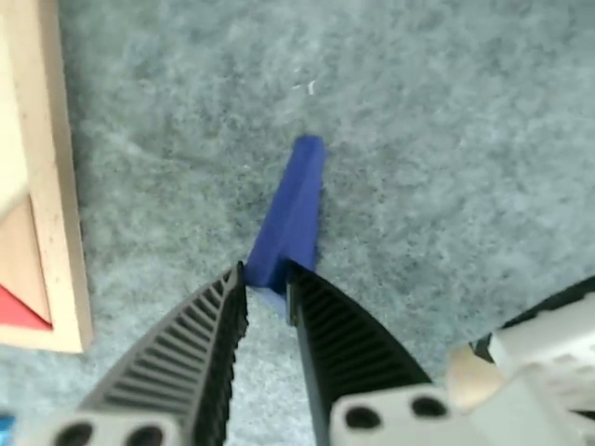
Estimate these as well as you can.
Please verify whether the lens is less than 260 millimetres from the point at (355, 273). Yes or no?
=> yes
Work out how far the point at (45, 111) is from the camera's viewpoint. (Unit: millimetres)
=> 115 millimetres
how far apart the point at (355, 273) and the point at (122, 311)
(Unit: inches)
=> 3.3 inches
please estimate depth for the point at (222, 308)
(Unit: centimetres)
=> 10.2 centimetres
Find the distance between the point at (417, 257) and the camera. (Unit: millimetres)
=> 138 millimetres
